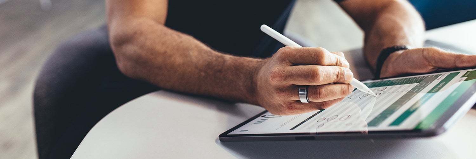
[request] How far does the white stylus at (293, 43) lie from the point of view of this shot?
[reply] 48.2 cm
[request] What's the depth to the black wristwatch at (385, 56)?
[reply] 65.9 cm
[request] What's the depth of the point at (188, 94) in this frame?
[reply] 60.9 cm
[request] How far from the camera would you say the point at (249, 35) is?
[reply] 80.7 cm
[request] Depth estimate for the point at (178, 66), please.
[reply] 60.8 cm
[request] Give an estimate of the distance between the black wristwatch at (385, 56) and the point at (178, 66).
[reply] 33.1 cm
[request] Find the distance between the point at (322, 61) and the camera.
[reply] 42.7 cm
